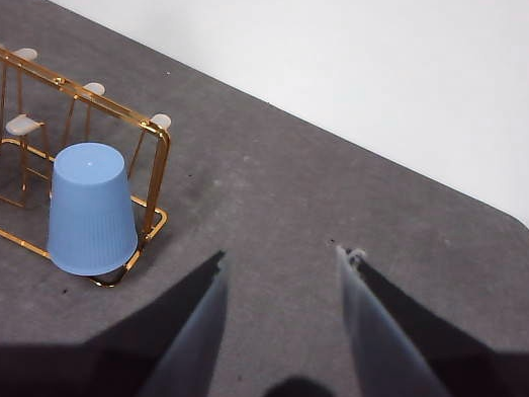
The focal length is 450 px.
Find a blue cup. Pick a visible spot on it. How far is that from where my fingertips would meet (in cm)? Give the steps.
Where the fingertips would meet: at (292, 261), depth ≈ 13.4 cm
Blue cup: at (92, 230), depth ≈ 40.5 cm
Forward = object depth - fingertip depth = 40.5 - 13.4 = 27.1 cm
Right of the fingertips ≈ -17.7 cm
Down from the fingertips ≈ 2.4 cm
Straight-line distance = √(forward² + right² + down²) = √(27.1² + (-17.7)² + 2.4²) = 32.5 cm
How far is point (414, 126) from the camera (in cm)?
83.7
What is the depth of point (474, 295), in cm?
67.9
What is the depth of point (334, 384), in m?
0.492
